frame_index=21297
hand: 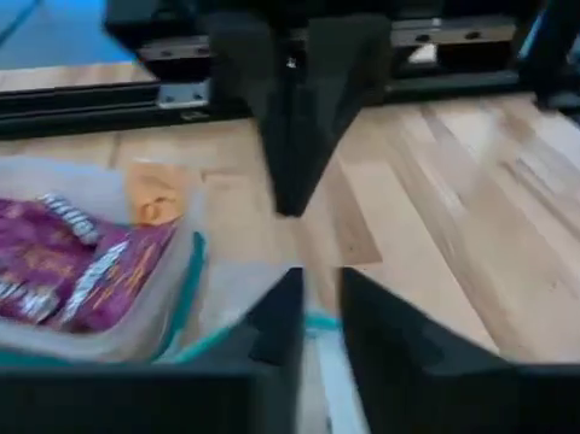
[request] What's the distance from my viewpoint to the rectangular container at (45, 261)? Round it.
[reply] 9 inches
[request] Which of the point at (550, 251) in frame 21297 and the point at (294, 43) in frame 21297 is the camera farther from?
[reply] The point at (550, 251) in frame 21297
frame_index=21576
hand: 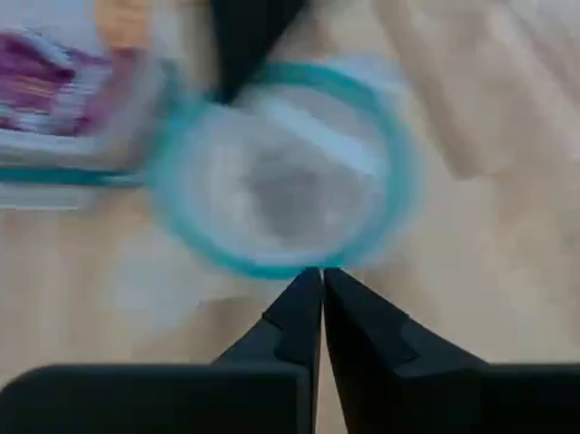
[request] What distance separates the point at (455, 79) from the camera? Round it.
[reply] 13 inches
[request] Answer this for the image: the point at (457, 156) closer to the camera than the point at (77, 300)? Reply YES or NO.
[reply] NO
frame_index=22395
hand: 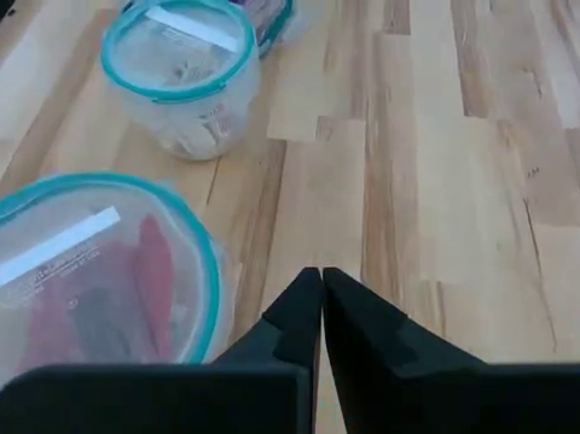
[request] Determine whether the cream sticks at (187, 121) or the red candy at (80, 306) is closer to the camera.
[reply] The red candy
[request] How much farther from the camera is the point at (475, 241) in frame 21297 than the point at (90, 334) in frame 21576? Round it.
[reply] 4 inches
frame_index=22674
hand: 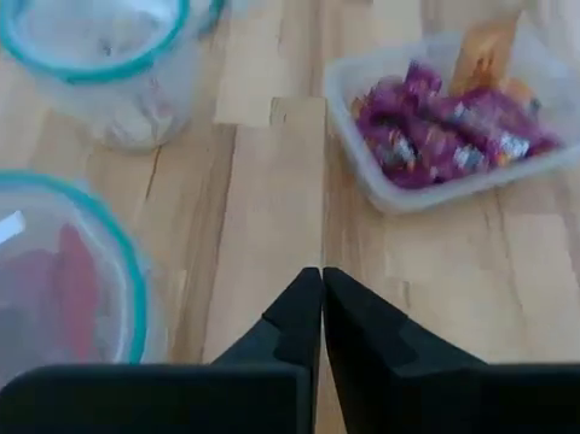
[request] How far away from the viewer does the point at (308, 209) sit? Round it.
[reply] 11 inches
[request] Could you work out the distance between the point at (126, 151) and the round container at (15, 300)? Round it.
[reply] 6 inches
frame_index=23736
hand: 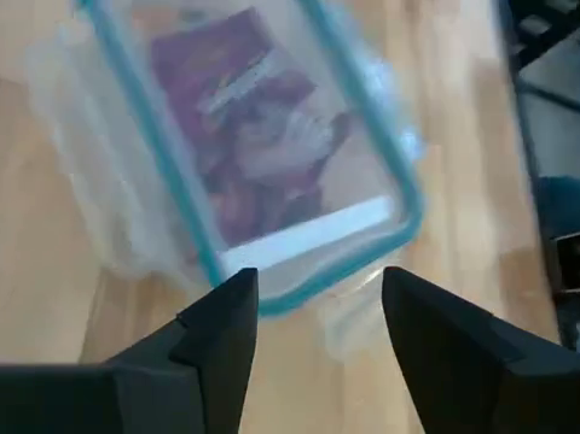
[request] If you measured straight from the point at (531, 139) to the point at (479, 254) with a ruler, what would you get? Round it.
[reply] 6 inches
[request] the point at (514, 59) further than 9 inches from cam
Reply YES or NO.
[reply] YES
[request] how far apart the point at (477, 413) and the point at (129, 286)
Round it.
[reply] 7 inches
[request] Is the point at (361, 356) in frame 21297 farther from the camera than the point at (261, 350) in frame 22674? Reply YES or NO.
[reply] YES
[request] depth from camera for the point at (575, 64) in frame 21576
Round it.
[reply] 13 inches
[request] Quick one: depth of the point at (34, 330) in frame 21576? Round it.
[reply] 9 inches
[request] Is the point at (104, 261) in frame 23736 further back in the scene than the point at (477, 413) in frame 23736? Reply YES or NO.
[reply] YES
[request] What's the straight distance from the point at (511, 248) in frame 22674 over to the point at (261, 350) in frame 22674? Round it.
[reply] 11 inches
